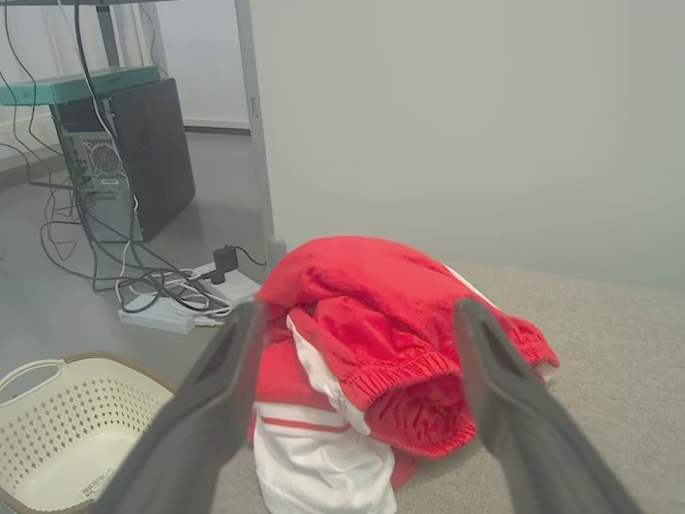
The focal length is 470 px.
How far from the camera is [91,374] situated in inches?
30.99

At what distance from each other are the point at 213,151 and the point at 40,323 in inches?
68.18

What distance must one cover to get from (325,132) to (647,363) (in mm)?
628

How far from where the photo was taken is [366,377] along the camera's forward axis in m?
0.232

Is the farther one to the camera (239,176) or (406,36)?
(239,176)

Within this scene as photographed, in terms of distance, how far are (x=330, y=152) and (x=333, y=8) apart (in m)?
0.223

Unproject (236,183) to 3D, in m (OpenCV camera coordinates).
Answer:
(-0.475, -0.329, 2.193)

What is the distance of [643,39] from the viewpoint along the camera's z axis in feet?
1.992

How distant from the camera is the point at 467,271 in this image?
53.4 centimetres

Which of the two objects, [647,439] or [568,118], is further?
[568,118]

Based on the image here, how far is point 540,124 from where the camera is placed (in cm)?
69.8

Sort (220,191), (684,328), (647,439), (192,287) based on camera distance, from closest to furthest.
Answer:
(647,439), (684,328), (192,287), (220,191)

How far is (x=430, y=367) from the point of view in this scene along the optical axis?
0.248 metres

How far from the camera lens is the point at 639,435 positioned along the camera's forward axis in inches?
11.21

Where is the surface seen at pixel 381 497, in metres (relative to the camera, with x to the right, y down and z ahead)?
(0.021, 0.128, 0.245)

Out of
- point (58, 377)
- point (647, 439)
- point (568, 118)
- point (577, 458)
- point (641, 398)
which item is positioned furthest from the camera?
point (58, 377)

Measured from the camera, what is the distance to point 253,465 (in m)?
0.295

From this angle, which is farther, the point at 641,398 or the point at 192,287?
the point at 192,287

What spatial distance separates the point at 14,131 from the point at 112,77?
1.198 m

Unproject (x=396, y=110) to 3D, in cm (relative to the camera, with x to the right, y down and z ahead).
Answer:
(8.7, -23.4, 77.4)

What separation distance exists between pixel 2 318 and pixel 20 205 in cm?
98.4

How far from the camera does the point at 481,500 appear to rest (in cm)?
25.7
